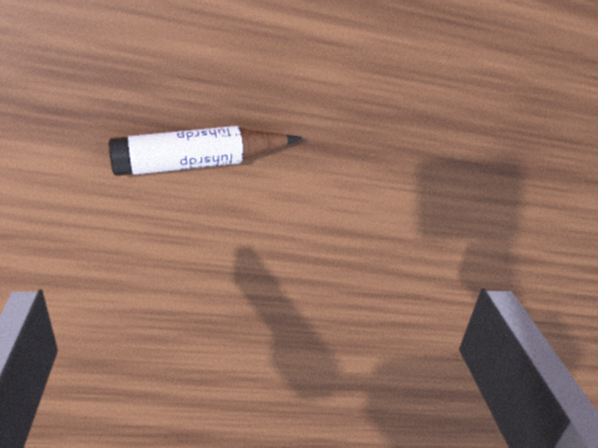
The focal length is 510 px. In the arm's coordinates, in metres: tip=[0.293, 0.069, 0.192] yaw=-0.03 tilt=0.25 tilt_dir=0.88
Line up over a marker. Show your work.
Marker: pixel (191, 148)
Where the gripper would land: (198, 165)
Offset right in the picture ≈ -0.005 m
Offset up in the picture ≈ 0.014 m
Picture right, in the arm's axes = (cos(yaw), sin(yaw)) = (cos(-0.03), sin(-0.03)) = (1.000, -0.030)
Picture up, in the arm's axes = (-sin(yaw), cos(yaw)) = (0.030, 1.000)
Move = offset right · picture right + offset up · picture up = -0.005 · (1.000, -0.030) + 0.014 · (0.030, 1.000) = (-0.005, 0.014) m
New position = tip + move = (0.293, 0.069) + (-0.005, 0.014) = (0.288, 0.083) m
Distance to move = √((-0.005)² + 0.014²) = 0.015 m
Already lined up (within 0.02 m)? 0.015 < 0.02, so yes
